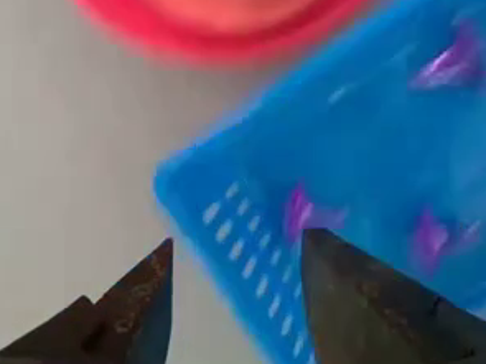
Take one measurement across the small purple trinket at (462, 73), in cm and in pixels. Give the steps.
True size ≈ 1.6 cm
Edge pixels: (442, 54), (476, 85)
Apparent size = √((476 - 442)² + (85 - 54)²) = 46 px
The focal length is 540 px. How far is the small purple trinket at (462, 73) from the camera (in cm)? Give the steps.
Depth = focal length × true size / apparent size = 540 × 1.6 / 46 = 18.8 cm
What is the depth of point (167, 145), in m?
0.21
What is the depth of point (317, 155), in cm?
19.6
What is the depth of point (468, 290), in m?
0.19
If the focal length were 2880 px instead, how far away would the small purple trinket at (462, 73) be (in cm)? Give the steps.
Depth = focal length × true size / apparent size = 2880 × 1.6 / 46 = 100.2 cm
